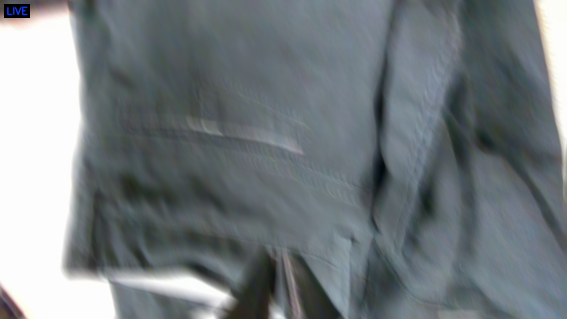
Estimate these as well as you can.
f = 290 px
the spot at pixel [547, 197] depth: 12 cm
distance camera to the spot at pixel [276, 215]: 17 cm
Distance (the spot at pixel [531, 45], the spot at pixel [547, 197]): 6 cm
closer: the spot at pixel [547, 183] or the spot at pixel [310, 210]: the spot at pixel [547, 183]
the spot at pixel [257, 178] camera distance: 18 cm
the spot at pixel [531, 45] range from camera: 12 cm
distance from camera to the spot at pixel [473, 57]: 13 cm
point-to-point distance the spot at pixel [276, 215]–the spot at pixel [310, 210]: 2 cm
